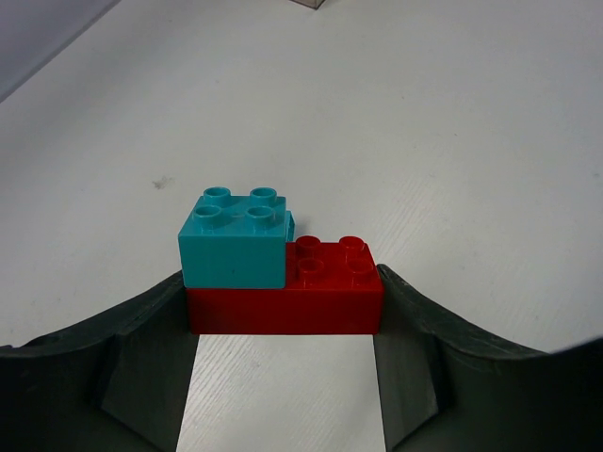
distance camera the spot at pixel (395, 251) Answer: 12.9in
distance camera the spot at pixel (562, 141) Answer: 13.7in
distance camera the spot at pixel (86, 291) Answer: 13.6in
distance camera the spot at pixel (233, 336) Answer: 12.4in
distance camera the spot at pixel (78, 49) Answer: 18.5in
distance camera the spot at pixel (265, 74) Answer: 16.5in
